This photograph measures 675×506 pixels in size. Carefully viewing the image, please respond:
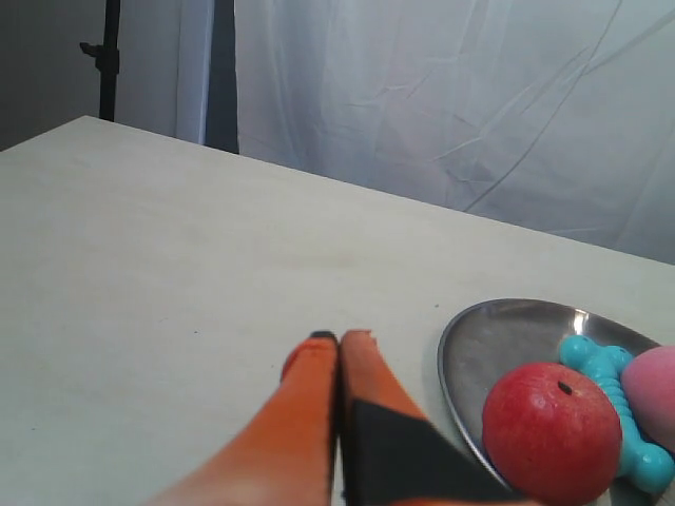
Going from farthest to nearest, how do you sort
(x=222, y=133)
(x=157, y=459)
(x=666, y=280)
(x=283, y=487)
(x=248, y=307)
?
(x=222, y=133) → (x=666, y=280) → (x=248, y=307) → (x=157, y=459) → (x=283, y=487)

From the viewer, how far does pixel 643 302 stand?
612 millimetres

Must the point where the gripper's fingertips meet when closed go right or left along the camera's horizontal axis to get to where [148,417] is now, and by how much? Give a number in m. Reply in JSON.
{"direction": "left", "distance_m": 0.122}

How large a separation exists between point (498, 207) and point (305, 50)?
0.432 meters

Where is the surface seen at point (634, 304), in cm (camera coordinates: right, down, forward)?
(34.4, 8.5, 60.5)

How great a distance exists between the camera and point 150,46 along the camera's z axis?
0.998 meters

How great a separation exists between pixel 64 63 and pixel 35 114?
141 millimetres

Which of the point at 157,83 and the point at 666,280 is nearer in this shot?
the point at 666,280

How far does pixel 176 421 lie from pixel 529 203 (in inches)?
29.44

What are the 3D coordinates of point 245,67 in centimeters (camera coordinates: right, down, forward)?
(-15.8, -28.4, 91.2)

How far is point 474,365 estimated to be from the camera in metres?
0.440

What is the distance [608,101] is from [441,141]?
0.848 ft

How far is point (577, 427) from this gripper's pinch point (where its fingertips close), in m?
0.245

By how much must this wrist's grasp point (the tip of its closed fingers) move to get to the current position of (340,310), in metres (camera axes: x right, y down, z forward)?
(0.002, 0.042, 0.357)

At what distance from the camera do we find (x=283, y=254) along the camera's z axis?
541mm

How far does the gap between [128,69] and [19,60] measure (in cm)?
21.6

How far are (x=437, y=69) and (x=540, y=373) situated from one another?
61.5 cm

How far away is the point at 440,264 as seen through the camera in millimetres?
591

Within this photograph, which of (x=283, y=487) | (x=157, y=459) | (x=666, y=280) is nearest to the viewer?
(x=283, y=487)

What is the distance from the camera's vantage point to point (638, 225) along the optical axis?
0.893 metres

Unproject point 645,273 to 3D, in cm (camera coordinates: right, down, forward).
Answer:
(40.5, 5.6, 68.5)

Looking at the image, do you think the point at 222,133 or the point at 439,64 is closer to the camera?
the point at 439,64

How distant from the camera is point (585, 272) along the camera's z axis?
0.652m

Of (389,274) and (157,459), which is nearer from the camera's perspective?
(157,459)

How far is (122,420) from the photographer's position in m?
0.332

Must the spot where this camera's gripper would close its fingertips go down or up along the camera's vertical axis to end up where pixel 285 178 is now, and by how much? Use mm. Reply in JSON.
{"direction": "up", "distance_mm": 104}

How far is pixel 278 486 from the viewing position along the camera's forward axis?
0.062m
